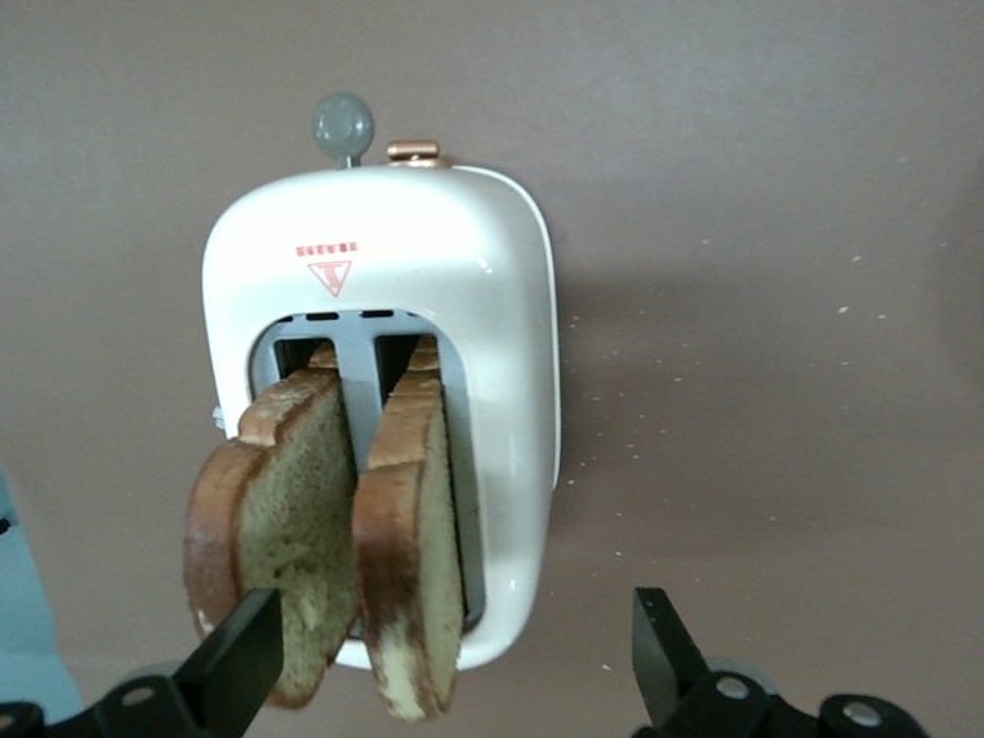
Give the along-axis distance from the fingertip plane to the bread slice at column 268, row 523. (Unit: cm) 2.9cm
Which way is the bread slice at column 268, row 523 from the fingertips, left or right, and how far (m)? left: 0.064m
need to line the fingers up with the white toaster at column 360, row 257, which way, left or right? left
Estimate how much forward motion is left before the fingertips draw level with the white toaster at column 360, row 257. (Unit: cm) 5.9cm
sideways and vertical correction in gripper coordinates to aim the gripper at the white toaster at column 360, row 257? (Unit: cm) left: 3.9cm, up: 10.0cm
